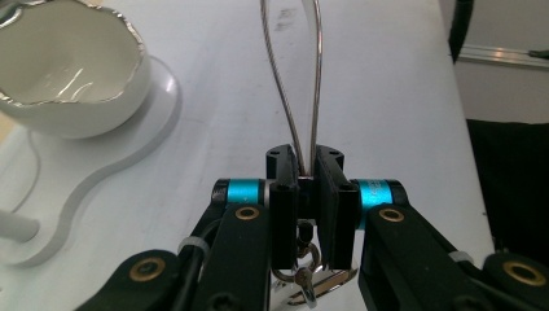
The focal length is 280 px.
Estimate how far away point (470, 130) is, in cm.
41.2
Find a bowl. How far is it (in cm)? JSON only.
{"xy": [75, 61], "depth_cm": 29.8}
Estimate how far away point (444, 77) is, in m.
0.32
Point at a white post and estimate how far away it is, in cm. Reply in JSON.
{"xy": [20, 227], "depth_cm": 23.9}
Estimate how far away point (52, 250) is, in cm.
25.2
